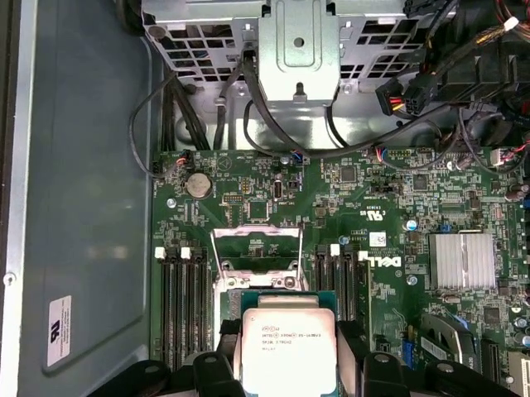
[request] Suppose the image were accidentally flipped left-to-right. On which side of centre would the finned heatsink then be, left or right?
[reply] left
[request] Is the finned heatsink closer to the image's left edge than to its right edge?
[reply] no
